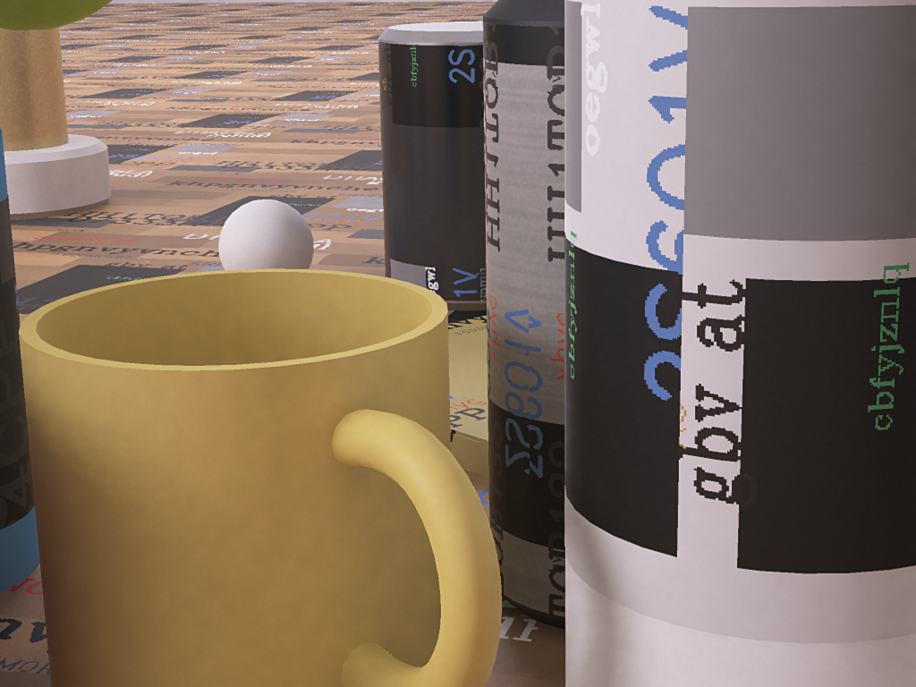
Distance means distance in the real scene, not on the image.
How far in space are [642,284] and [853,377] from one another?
0.03m

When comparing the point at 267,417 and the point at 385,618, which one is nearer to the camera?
the point at 267,417

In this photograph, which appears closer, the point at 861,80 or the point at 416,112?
the point at 861,80

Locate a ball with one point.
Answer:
[266, 238]

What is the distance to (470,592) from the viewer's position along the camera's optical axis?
24.6cm

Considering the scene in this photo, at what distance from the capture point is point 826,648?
0.24m

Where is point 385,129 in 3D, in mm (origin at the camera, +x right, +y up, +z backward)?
(-29, 86, -629)

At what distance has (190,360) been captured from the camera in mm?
335

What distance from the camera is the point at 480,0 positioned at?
3.32m

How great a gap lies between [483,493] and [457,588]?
17.8 cm

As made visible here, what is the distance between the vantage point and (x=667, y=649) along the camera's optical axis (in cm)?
25.1

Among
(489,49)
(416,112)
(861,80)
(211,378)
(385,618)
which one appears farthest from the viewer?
(416,112)

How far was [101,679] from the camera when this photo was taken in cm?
28.2

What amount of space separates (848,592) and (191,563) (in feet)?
0.36

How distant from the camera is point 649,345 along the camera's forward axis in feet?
0.79

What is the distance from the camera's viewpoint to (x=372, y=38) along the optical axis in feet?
7.29

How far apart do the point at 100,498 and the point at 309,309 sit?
7.8 centimetres

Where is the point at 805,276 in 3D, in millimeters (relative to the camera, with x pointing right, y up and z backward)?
(51, 10, -228)
